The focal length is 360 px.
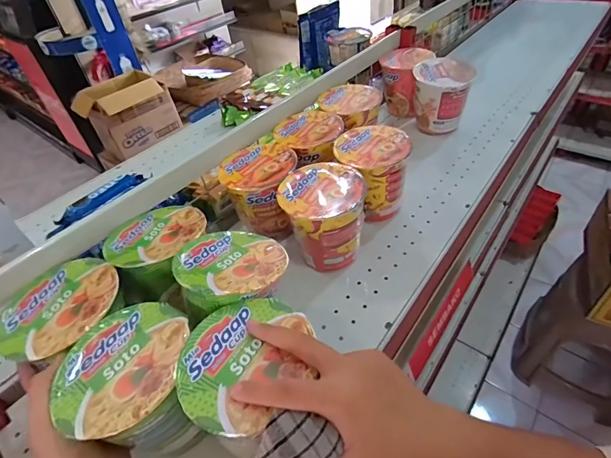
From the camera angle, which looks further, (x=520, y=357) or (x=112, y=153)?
(x=112, y=153)

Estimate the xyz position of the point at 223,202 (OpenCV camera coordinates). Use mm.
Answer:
(-123, -42, 561)

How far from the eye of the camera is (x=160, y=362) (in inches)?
12.10

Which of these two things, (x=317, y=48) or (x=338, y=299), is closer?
(x=338, y=299)

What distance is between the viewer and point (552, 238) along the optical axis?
1.839 m

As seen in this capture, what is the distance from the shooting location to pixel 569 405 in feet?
4.126

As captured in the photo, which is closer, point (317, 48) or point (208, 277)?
point (208, 277)

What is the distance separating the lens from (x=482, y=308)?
1378 millimetres

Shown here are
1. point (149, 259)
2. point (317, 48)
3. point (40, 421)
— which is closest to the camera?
point (40, 421)

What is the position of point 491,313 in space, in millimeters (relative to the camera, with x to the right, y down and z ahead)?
(717, 322, 1378)

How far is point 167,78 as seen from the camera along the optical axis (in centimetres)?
233.9

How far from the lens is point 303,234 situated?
1.445ft

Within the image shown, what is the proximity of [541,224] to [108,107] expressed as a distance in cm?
204.3

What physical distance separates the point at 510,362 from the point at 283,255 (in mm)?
1353

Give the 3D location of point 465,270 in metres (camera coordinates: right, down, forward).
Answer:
(0.324, 0.083, 0.720)

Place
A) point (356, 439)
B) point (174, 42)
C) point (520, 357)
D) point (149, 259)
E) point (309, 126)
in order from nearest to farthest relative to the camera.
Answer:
point (356, 439) < point (149, 259) < point (309, 126) < point (520, 357) < point (174, 42)

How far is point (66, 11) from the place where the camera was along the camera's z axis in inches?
77.19

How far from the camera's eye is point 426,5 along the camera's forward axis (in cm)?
103.9

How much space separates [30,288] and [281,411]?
30.2cm

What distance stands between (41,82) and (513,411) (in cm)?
303.1

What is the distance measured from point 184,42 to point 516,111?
2461mm

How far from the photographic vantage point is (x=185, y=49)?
8.365 ft

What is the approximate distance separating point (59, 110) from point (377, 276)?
2683 millimetres
